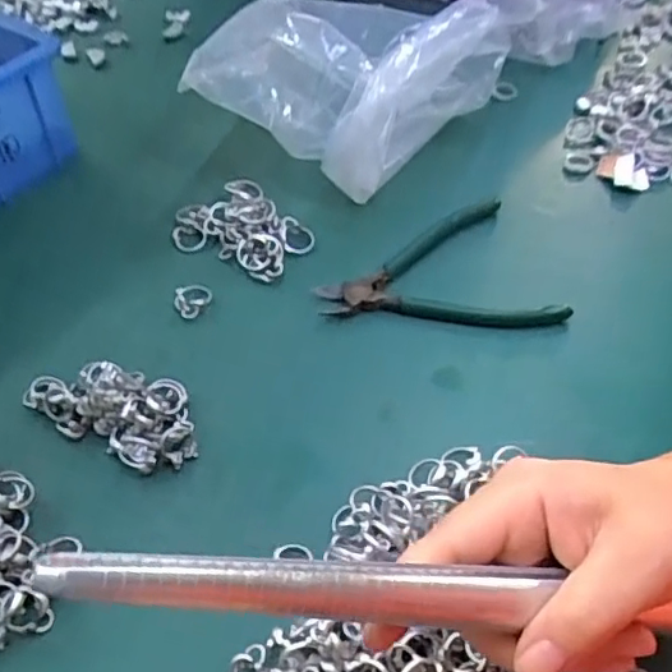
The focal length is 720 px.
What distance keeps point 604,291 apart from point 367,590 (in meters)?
0.310

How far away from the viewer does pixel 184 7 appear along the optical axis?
0.772 metres

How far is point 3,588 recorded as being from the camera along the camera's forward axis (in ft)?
1.055

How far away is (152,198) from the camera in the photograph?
22.31 inches

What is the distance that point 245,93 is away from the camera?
1.704ft

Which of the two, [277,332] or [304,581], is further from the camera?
[277,332]

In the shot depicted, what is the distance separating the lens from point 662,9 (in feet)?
2.123

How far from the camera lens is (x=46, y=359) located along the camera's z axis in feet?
1.549

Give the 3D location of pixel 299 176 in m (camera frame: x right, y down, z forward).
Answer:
(-0.028, -0.113, 0.556)

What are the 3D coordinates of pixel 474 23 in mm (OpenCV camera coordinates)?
(89, -197, 512)

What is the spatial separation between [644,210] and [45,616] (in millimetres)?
450

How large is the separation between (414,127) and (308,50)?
9.8 centimetres

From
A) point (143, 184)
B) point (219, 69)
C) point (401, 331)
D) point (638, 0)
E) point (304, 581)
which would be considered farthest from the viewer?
point (638, 0)

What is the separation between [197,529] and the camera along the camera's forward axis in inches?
14.02

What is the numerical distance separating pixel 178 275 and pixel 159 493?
182mm

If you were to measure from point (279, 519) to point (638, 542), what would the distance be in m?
0.187

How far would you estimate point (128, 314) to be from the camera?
0.499 meters

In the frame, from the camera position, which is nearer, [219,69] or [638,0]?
[219,69]

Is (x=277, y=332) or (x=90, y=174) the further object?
(x=90, y=174)

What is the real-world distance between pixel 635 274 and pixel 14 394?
393 mm

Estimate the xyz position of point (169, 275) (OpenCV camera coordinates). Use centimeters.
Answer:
(-11.7, -3.9, 50.9)

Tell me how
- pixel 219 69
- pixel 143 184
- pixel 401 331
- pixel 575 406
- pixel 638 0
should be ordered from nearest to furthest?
1. pixel 575 406
2. pixel 401 331
3. pixel 219 69
4. pixel 143 184
5. pixel 638 0

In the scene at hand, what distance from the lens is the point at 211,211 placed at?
1.730 ft
